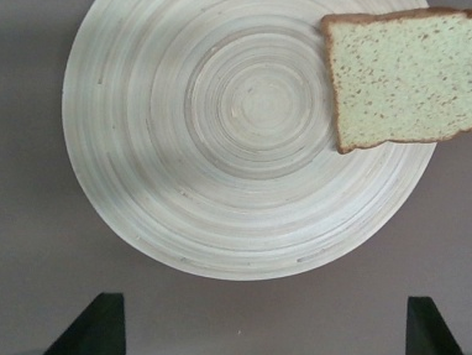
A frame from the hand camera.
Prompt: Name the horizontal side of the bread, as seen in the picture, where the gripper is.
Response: Left

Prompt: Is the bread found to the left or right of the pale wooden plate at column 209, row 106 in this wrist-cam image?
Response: Right

